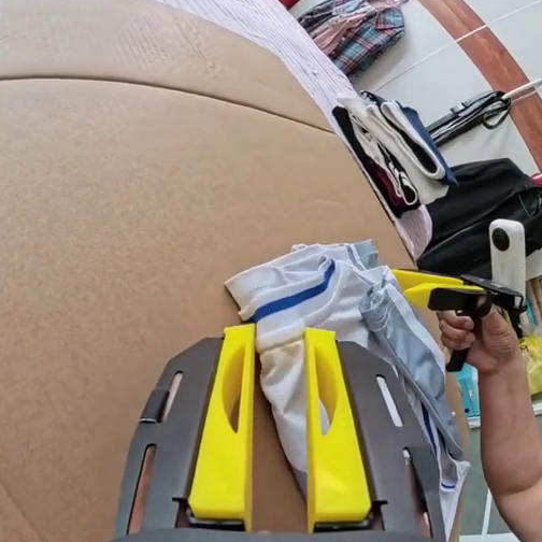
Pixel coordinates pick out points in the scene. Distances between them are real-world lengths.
Query: dist the point at (337, 209) to the point at (53, 112)? A rough figure will do. Tell me briefly.
Result: Somewhere around 419 millimeters.
Query: What is the Euclidean distance between the point at (5, 255) and the point at (184, 166)? A rough figure will do. Answer in a sentence.
Result: They're about 186 millimeters apart.
Query: Which sits further from the lens, the point at (184, 166) or the point at (432, 215)? Answer in a sentence.
Result: The point at (432, 215) is deeper.
Query: Tell me how much more distant the point at (466, 199) is than the point at (53, 112). A rough figure will do. Tell me briefly.
Result: Roughly 1610 millimeters farther from the camera.
